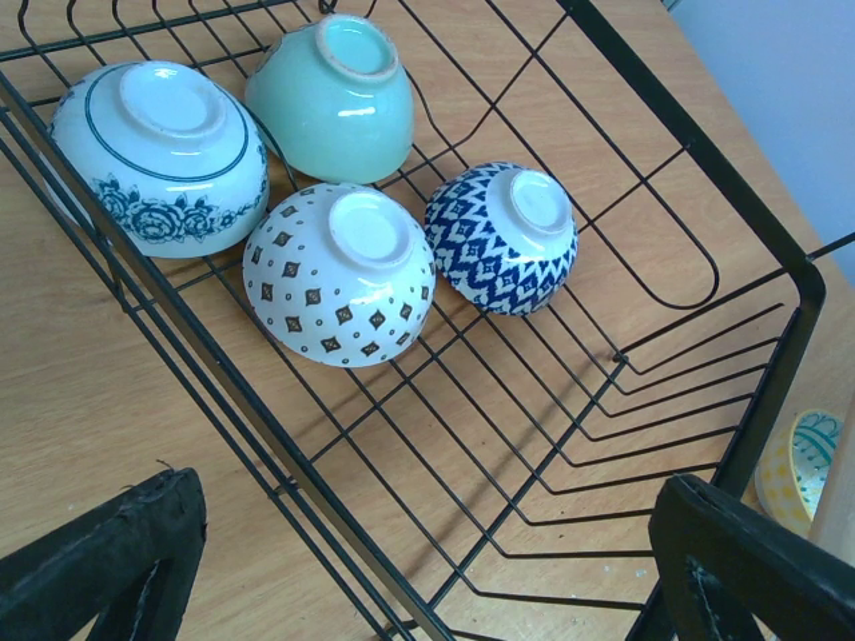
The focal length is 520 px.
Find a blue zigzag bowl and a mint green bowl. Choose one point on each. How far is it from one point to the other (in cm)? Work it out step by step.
Blue zigzag bowl: pixel (502, 237), depth ≈ 33.1 cm
Mint green bowl: pixel (330, 94), depth ≈ 31.5 cm
Difference in the image plane ≈ 13.6 cm
Depth difference = 33.1 - 31.5 = 1.6 cm
Total distance = √(difference in the image plane² + depth difference²) = √(13.6² + 1.6²) = 13.7 cm
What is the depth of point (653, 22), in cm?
71.6
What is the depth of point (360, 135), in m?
0.328
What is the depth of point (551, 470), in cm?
36.1
